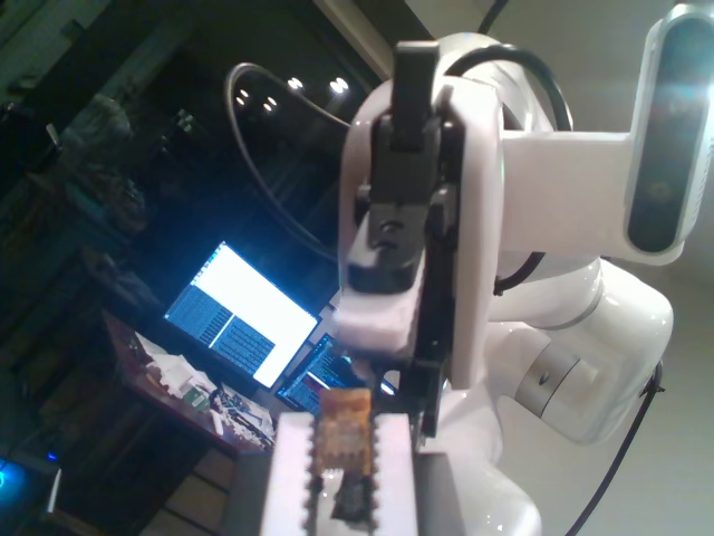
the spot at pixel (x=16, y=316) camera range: 2.6 m.
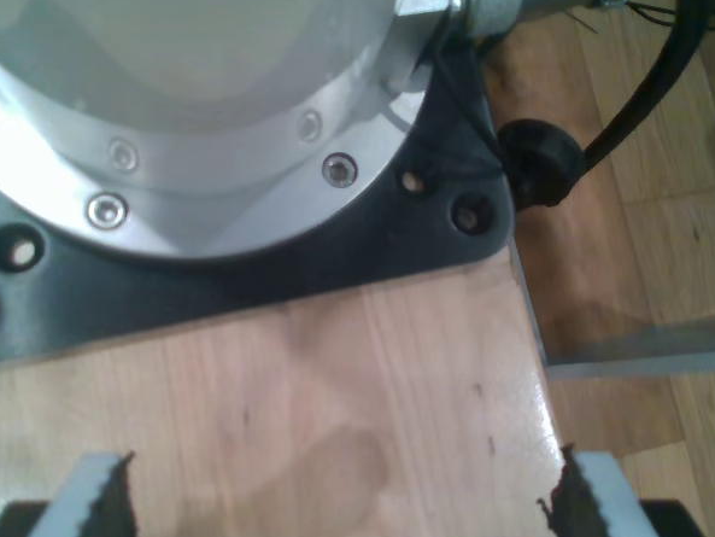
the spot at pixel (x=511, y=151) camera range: 0.2 m.
